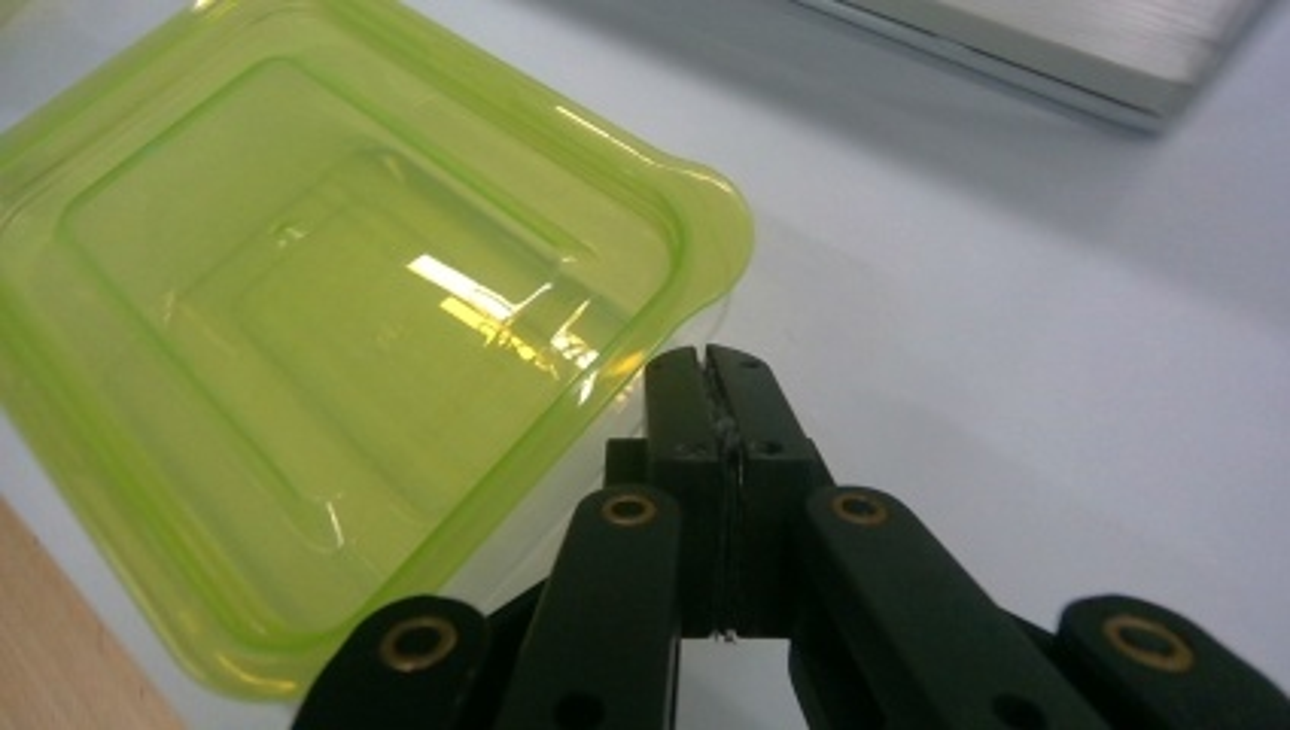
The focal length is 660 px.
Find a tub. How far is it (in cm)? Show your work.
Location: (305, 378)
Edge pixels: (61, 489), (595, 117)
Span in the image = √((595 − 61)² + (489 − 117)²) = 651 px
True span ≈ 17.2 cm
Distance = focal length × true span ÷ span in the image = 660 × 17.2 ÷ 651 = 17.4 cm
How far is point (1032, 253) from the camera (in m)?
0.16
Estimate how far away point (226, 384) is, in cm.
17.3
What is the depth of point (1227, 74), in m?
0.17
